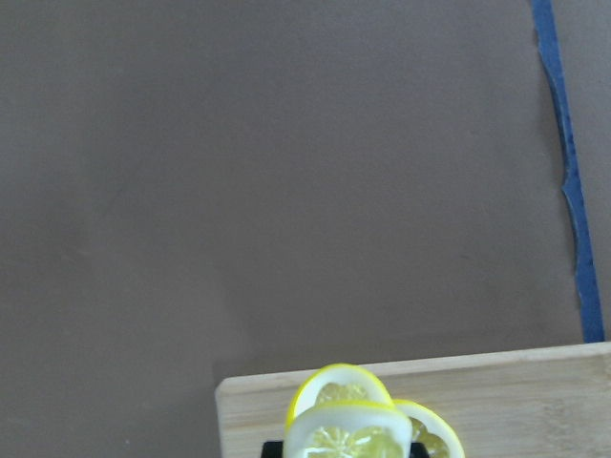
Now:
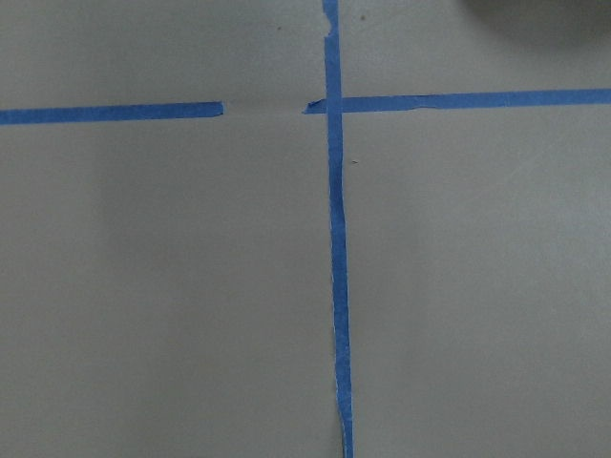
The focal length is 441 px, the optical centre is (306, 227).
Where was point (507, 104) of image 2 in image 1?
out of view
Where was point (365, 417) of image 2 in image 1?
[578, 75]
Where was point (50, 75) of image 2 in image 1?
out of view
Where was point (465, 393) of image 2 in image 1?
out of view
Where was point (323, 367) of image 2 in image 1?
[516, 21]
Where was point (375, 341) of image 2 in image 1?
out of view
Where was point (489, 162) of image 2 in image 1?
out of view
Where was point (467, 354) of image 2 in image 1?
out of view
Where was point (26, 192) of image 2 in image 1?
out of view
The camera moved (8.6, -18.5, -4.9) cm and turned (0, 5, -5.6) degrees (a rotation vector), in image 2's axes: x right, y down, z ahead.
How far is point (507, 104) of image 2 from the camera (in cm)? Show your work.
Match in image 1: out of view, so can't triangulate
Depth ≈ 28.9 cm
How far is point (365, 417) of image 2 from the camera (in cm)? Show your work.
Match in image 1: (578, 75)
Lens distortion: small
Without the rotation = (578, 75) rotated by (0, -5, 5.6) degrees = (540, 107)
Disparity in y = 107 − 417 = -310 px
Pixels from centre = 107 − 227 = -120 px
Depth = (focal length × move down − pixels from centre × move ahead) / disparity = (441 × (-18.5) − (-120) × (-4.9)) / (-310) = (-8158.5 − 588) / (-310) = -8746.5 / (-310) = 28.2 cm
